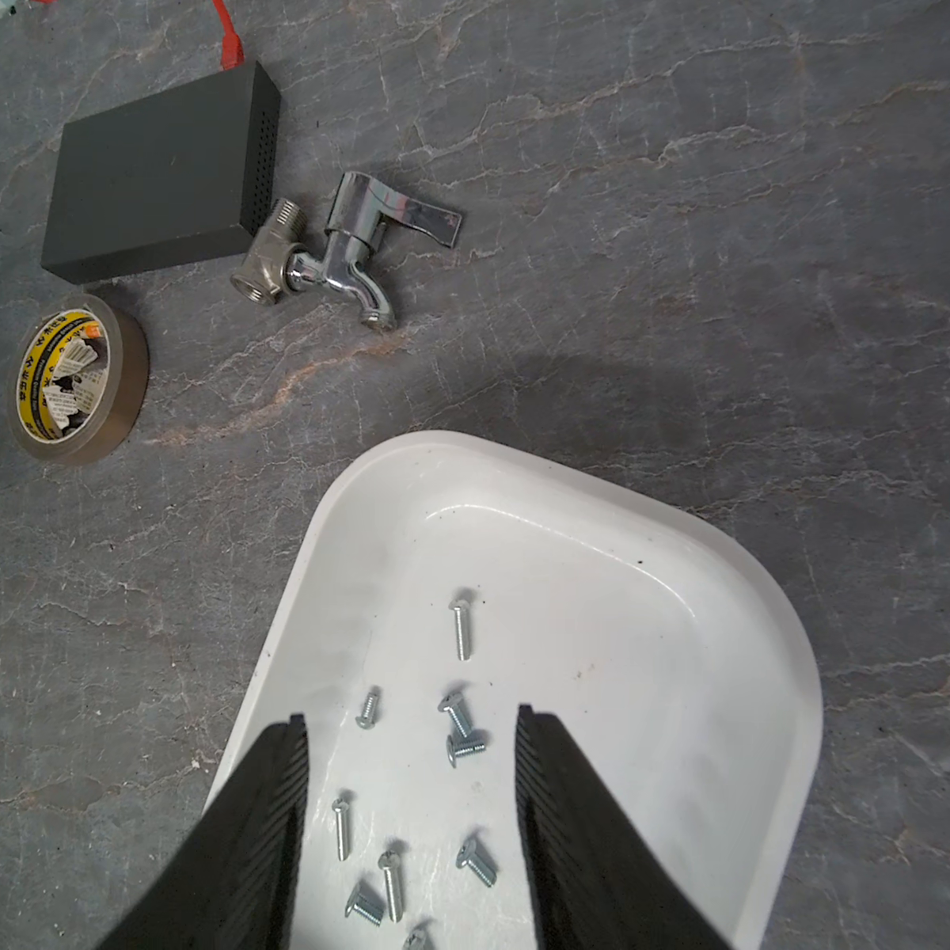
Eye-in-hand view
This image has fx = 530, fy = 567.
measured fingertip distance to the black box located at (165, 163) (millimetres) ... 355
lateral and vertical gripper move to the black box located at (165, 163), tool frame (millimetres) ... 154 left, then 93 up
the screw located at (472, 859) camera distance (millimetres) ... 215
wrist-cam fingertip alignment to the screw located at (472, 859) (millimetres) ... 24 right, then 143 down
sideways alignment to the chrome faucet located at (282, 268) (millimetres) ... 70 left
